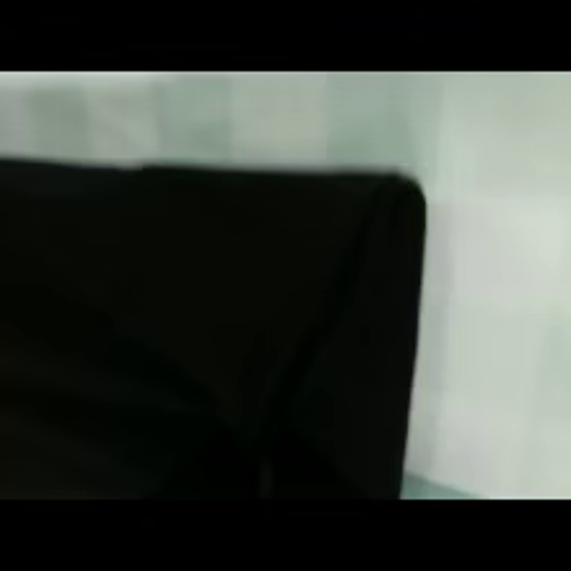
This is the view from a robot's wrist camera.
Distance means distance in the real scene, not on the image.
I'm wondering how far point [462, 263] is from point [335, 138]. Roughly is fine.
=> 61 millimetres
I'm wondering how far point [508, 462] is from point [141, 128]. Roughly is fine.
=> 197 millimetres
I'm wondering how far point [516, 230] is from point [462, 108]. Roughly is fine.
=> 41 millimetres
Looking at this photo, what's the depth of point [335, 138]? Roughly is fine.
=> 203 millimetres
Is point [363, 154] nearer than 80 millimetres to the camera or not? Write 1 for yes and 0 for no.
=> 0
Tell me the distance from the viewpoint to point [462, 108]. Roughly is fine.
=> 178 millimetres
